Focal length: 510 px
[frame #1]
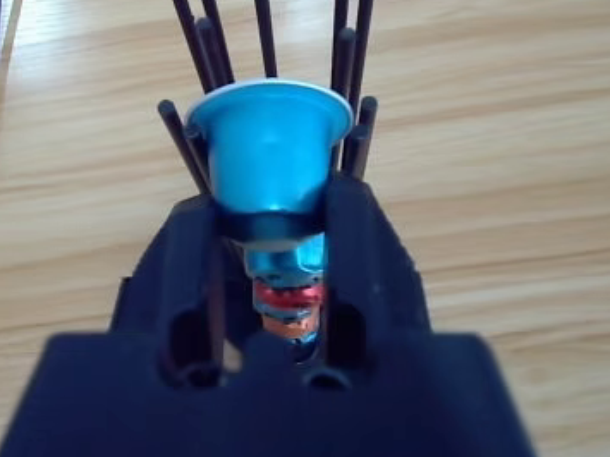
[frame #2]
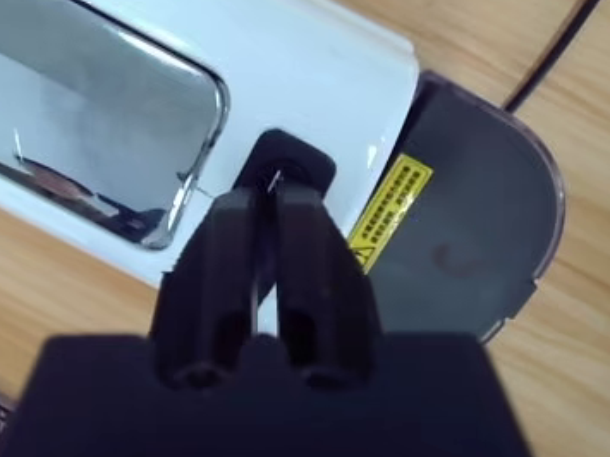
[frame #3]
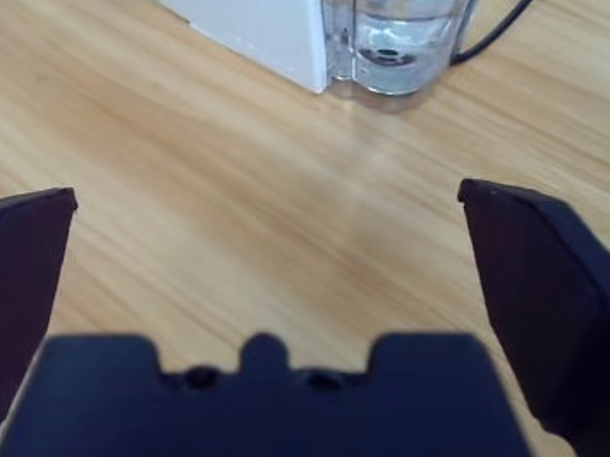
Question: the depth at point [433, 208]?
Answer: 34.1 centimetres.

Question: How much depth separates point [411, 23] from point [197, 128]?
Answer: 10.1 centimetres.

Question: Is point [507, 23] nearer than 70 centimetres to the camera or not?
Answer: Yes.

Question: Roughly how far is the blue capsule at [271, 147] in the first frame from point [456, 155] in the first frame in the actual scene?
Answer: 24.8 centimetres.

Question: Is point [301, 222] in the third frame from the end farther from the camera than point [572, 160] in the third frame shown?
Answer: No.

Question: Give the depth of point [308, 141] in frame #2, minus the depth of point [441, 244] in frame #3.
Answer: -21.5 centimetres.

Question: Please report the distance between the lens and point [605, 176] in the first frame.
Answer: 31.4 centimetres.

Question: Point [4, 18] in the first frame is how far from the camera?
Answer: 36.2 centimetres.

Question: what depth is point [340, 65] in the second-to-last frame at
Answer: 12.5 centimetres.

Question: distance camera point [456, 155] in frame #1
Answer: 32.0 centimetres.

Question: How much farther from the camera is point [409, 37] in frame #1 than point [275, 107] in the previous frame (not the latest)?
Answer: 23.0 centimetres.

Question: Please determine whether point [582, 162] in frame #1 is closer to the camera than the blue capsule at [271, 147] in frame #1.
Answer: No.

